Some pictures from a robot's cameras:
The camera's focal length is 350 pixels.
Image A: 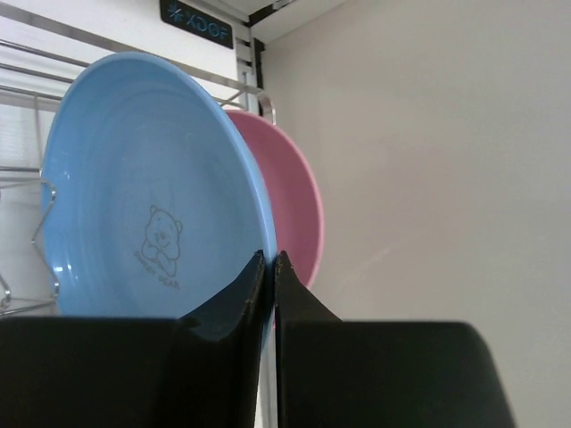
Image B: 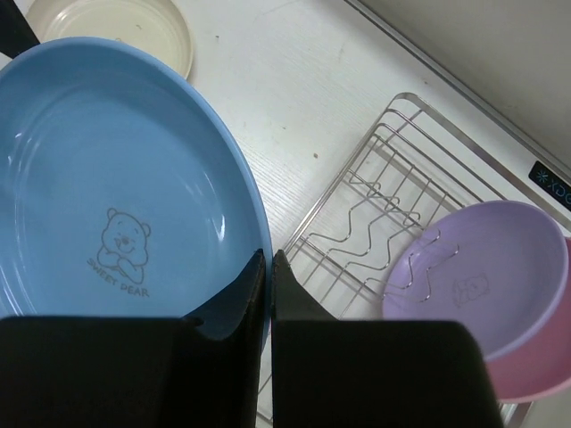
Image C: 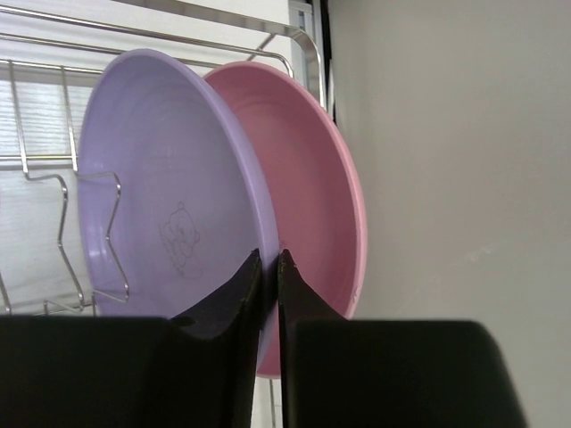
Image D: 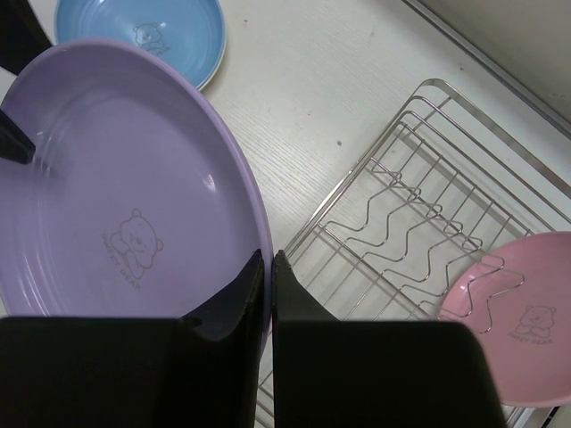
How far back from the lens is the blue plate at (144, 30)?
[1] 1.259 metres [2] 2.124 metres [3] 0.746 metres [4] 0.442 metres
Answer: 4
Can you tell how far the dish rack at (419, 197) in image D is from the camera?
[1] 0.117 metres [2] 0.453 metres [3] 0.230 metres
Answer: 2
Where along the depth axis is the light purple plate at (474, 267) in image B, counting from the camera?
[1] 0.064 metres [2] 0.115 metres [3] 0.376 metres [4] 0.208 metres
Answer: 3
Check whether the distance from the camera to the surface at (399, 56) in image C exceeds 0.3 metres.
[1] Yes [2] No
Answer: 1
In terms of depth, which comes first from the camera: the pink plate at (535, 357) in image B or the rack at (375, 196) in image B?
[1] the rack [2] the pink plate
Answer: 2
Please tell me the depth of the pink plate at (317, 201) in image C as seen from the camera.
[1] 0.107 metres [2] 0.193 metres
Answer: 2
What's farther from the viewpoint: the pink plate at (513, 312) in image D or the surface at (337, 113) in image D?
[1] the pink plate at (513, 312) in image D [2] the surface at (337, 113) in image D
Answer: 2
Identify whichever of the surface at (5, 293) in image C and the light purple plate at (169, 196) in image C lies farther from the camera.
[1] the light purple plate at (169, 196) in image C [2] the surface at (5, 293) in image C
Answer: 2
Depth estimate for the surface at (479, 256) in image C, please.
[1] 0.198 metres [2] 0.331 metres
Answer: 2
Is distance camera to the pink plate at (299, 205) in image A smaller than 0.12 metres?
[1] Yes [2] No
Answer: 2
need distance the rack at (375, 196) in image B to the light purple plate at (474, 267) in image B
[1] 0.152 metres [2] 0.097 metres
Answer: 1
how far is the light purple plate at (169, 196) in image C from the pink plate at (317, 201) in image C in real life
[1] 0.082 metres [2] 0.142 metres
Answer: 1
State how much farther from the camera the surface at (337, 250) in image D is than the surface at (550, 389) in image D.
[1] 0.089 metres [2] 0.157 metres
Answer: 2
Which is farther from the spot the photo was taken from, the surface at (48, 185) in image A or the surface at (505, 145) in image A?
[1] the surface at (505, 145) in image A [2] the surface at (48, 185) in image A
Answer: 1
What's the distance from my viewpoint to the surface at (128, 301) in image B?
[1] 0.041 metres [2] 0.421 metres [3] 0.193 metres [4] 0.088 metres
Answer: 3
